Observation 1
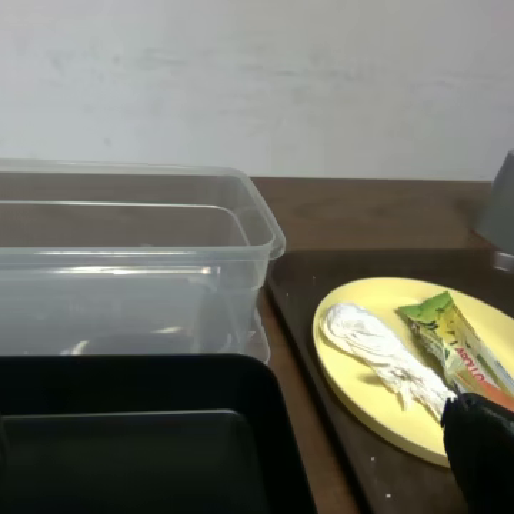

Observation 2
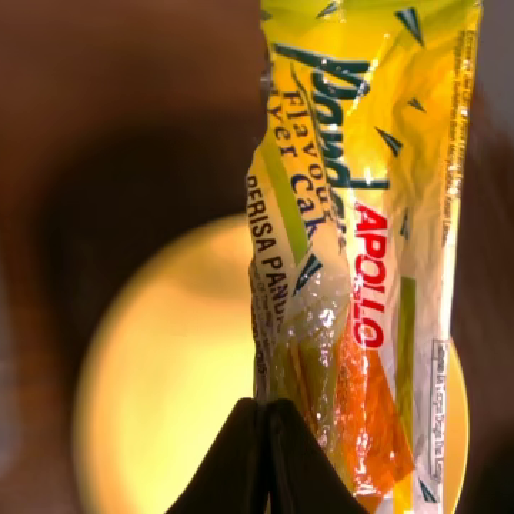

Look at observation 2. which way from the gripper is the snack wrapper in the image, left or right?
Right.

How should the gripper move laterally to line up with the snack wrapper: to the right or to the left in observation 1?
Right.

